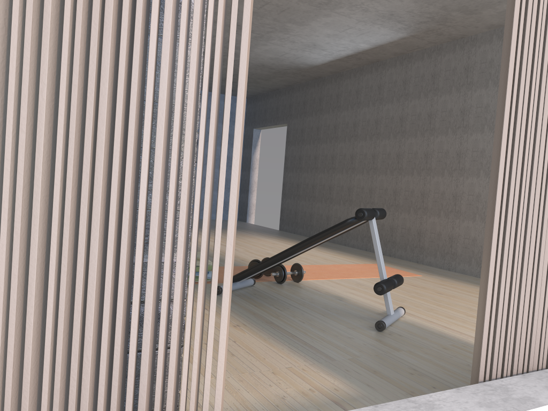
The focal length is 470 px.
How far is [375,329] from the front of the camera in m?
2.96

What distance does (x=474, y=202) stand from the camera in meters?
5.38

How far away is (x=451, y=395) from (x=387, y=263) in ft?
14.8

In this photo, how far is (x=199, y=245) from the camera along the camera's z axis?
6138mm

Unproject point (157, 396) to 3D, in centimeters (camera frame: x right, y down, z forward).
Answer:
(-25, 42, 103)

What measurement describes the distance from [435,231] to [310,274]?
80.6 inches

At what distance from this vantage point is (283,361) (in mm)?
2306

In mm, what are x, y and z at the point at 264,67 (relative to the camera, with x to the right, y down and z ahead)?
(-162, -2259, 7779)

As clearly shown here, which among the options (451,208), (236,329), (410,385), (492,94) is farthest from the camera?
(451,208)

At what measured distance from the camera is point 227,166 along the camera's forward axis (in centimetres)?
1060

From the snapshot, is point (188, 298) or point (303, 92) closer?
point (188, 298)

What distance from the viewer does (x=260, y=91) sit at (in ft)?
32.2

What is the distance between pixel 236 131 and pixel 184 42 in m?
0.22

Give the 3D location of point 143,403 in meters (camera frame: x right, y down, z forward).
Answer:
(-0.28, 0.42, 1.02)

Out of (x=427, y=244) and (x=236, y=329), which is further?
(x=427, y=244)

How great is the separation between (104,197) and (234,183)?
0.28m

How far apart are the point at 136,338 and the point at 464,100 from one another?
5431 mm

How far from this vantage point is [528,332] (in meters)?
1.69

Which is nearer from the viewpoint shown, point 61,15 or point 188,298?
point 61,15

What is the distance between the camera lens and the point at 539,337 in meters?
1.72

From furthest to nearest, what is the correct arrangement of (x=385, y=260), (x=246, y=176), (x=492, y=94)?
(x=246, y=176) → (x=385, y=260) → (x=492, y=94)

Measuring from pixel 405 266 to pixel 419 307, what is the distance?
2.12m

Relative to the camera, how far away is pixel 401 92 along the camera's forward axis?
6.48 meters
